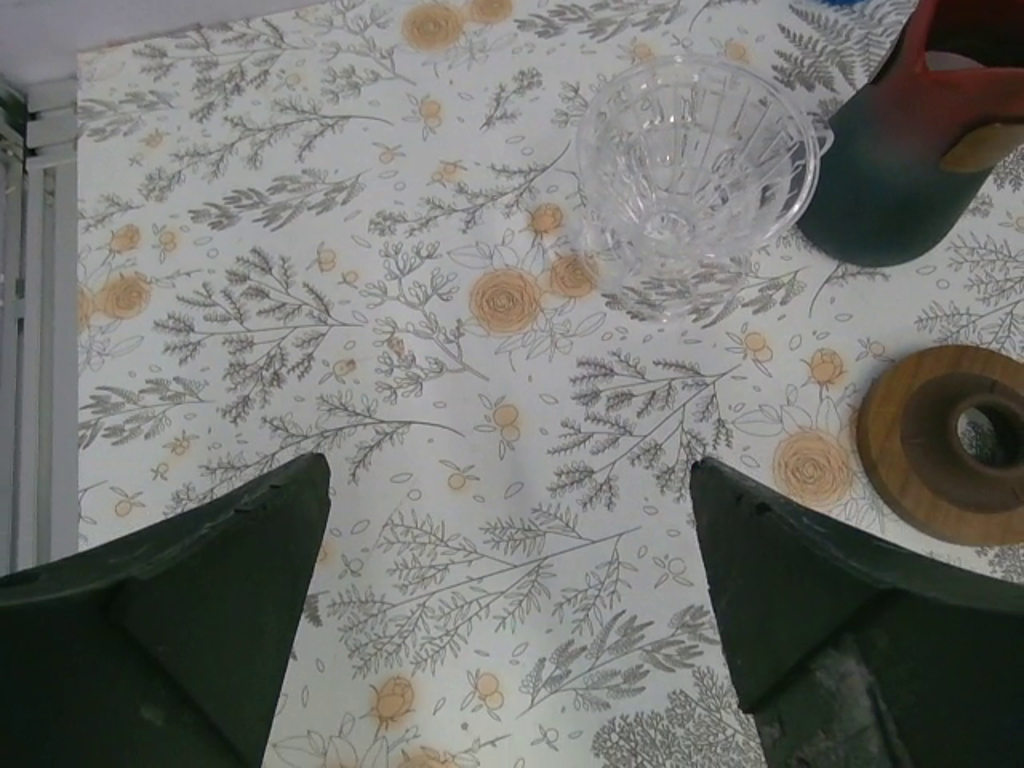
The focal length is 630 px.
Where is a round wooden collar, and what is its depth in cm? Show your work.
Pixel: (965, 500)
Edges: (939, 347), (939, 538)
Span in pixels = 538 - 347 = 191 px
Physical span ≈ 9.5 cm
Depth = focal length × physical span / span in pixels = 630 × 9.5 / 191 = 31.3 cm
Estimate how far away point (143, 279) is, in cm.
36.4
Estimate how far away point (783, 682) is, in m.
0.10
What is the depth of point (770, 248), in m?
0.35
